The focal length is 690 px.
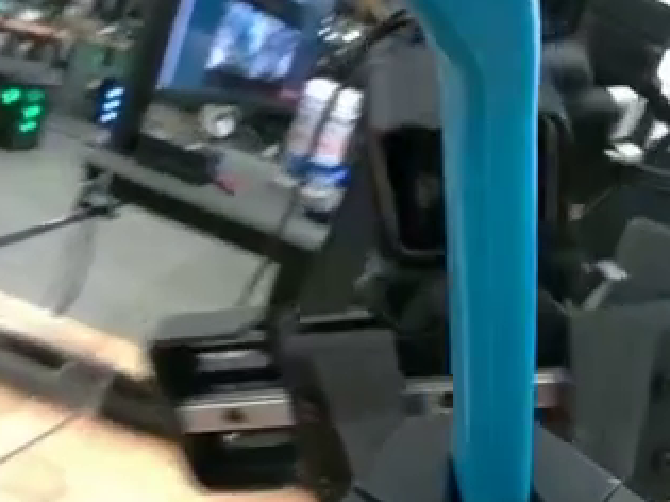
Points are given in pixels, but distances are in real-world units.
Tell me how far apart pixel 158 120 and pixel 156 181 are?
96 millimetres

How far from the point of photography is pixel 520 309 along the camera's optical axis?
0.07 metres

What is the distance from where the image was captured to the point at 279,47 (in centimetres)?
142.2

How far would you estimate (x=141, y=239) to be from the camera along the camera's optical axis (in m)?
3.94

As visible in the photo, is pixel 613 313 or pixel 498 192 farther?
pixel 613 313

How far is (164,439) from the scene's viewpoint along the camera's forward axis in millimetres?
664

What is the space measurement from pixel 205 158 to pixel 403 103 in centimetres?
99.1

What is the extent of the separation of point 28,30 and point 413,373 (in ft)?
18.04

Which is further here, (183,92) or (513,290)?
(183,92)

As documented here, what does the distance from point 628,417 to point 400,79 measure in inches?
3.92

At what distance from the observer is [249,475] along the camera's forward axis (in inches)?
8.07

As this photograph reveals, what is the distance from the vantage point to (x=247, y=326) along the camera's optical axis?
0.18m

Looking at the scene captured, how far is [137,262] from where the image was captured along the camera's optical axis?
3.58 meters

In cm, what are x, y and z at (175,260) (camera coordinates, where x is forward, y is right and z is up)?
(378.2, -84.6, -5.7)

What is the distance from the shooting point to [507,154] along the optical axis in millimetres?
61

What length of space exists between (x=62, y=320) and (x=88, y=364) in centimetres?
13.7

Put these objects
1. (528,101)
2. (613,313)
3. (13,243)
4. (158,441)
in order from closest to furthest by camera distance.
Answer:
(528,101)
(613,313)
(158,441)
(13,243)

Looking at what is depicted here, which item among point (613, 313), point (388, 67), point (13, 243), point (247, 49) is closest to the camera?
point (613, 313)

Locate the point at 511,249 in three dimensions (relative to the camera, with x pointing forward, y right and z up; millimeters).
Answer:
(64, 17, 0)

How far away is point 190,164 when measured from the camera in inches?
44.21

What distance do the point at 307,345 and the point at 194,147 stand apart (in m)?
1.00

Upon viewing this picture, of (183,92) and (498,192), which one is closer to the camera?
(498,192)

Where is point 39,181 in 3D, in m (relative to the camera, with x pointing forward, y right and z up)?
(4.554, -1.859, 0.428)
